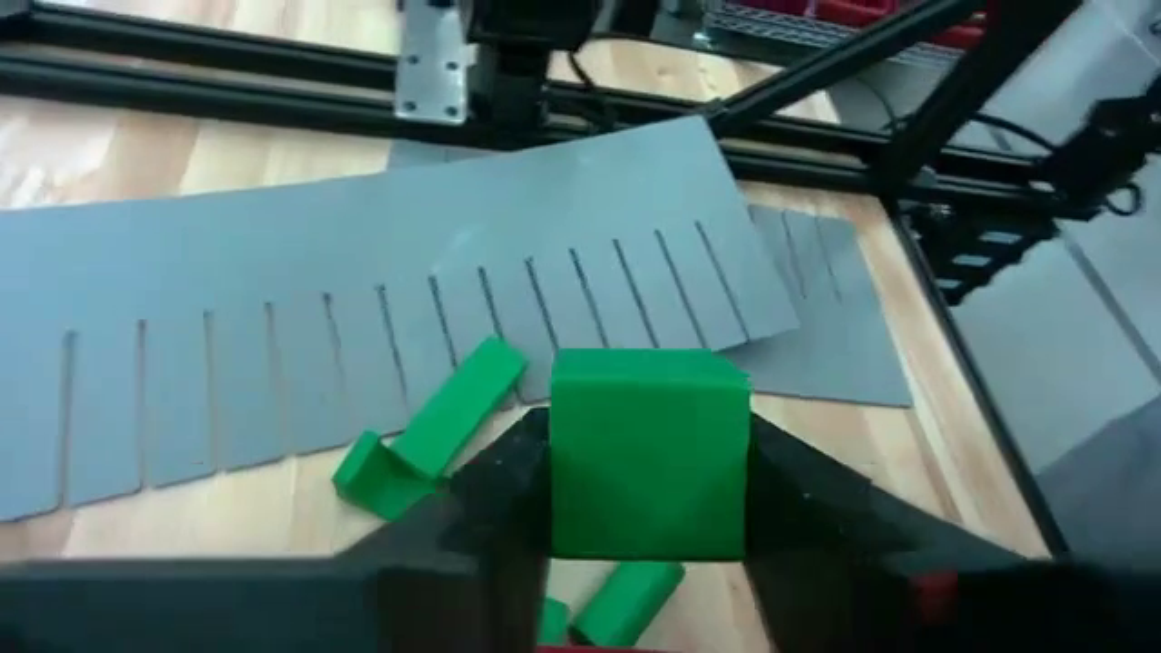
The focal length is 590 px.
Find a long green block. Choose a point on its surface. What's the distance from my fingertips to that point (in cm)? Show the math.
Where the fingertips would meet: pixel (640, 434), depth ≈ 11.0 cm
Long green block: pixel (458, 409), depth ≈ 32.1 cm
Forward = object depth − fingertip depth = 32.1 − 11.0 = 21.1 cm
Right of the fingertips ≈ -8.0 cm
Down from the fingertips ≈ 2.3 cm
Straight-line distance = √(forward² + right² + down²) = √(21.1² + (-8.0)² + 2.3²) = 22.7 cm
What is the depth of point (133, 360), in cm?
31.2
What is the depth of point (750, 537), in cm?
9.0
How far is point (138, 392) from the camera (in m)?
0.30
